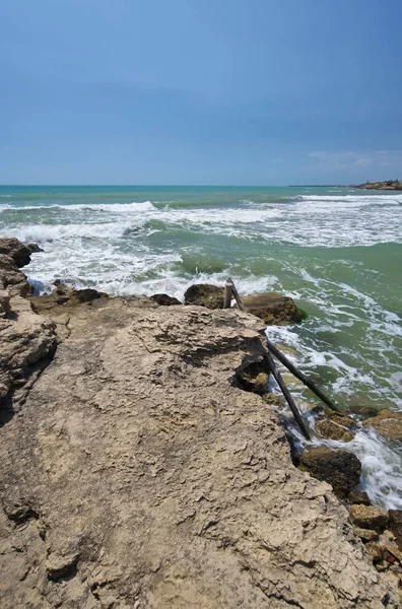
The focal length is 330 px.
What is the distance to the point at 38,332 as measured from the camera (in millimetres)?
3859

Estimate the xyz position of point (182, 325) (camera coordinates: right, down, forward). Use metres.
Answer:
(-0.22, 0.25, 3.97)

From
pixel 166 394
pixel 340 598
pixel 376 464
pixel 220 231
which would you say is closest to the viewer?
pixel 340 598

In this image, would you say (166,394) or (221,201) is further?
(221,201)

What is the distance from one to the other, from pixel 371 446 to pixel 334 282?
25.2ft

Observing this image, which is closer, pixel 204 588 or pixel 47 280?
pixel 204 588

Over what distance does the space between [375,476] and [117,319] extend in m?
4.29

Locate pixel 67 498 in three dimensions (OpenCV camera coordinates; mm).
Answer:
(-953, 1388, 2379)

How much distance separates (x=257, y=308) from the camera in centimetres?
859

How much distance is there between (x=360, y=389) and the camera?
6.15 metres

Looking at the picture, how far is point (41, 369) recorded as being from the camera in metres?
3.55

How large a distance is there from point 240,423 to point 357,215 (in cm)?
3172

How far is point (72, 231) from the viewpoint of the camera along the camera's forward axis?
1959cm

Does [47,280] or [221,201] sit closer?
[47,280]

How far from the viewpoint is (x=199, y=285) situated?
30.7ft

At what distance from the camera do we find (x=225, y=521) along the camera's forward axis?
2.23 m

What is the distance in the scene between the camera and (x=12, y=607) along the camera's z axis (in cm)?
188

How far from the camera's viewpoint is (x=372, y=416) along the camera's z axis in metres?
5.46

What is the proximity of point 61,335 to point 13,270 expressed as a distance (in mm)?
4806

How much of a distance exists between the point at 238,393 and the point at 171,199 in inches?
1803

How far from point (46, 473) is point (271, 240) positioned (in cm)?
1729

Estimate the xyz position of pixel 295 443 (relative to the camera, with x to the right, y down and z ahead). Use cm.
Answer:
(136, 198, 477)

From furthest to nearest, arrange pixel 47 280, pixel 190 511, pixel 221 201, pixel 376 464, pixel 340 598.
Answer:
pixel 221 201 → pixel 47 280 → pixel 376 464 → pixel 190 511 → pixel 340 598
